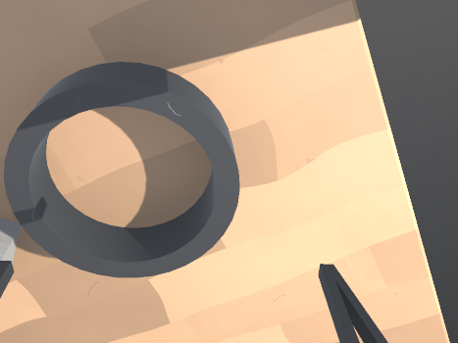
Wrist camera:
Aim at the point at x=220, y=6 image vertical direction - up
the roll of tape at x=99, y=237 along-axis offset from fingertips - 0.07 meters
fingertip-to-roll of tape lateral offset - left: 0.04 meters
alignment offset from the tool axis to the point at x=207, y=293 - right: 0.01 meters, down: 0.10 meters
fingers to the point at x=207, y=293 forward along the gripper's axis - 0.09 meters
